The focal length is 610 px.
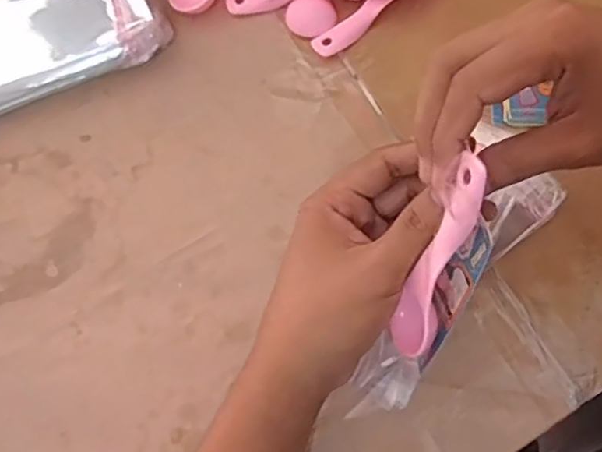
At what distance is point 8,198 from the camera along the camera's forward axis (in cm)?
46.4

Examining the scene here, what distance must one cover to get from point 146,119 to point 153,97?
1.8cm

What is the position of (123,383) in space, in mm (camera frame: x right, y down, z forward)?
(-104, 96, 402)

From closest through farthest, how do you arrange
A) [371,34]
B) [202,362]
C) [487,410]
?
1. [487,410]
2. [202,362]
3. [371,34]

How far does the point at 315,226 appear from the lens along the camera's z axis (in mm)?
318

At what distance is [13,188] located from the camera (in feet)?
1.53

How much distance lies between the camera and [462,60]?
265 millimetres

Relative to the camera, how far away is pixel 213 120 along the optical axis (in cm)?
45.6

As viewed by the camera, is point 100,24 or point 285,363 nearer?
point 285,363

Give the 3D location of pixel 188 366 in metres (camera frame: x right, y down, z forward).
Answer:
(-0.066, 0.086, 0.395)

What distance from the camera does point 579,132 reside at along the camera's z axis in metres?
0.26

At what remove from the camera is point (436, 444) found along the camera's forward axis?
1.142 ft

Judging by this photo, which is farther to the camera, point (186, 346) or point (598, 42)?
point (186, 346)

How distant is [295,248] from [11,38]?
11.11 inches

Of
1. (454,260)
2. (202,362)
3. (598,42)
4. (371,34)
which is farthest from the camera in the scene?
(371,34)

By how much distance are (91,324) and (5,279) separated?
0.222 ft

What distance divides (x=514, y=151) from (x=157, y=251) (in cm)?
24.9

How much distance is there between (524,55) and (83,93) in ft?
1.11

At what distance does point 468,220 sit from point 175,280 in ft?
0.71

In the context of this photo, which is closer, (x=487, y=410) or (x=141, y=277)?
(x=487, y=410)

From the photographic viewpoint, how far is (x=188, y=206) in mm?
434

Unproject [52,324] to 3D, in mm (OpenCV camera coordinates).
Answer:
(-150, 63, 425)

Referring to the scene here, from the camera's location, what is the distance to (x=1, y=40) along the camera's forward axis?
1.576 ft
